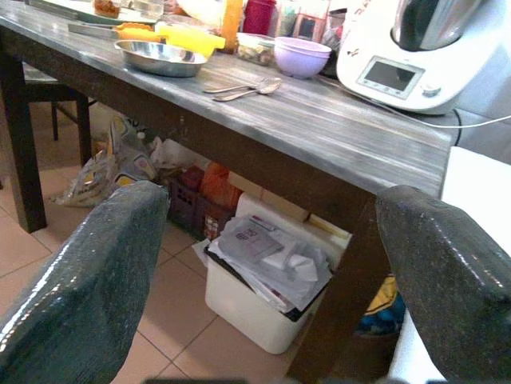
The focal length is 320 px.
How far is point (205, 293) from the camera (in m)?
1.051
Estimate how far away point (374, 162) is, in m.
0.402
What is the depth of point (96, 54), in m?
0.569
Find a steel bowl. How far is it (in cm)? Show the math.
Position in the image: (176, 66)
Endpoints: (123, 53), (201, 65)
Apparent size = √((201 - 123)² + (65 - 53)²) = 79 px
True size ≈ 12.5 cm
Distance from the camera = focal length · true size / apparent size = 320 · 12.5 / 79 = 50.6 cm
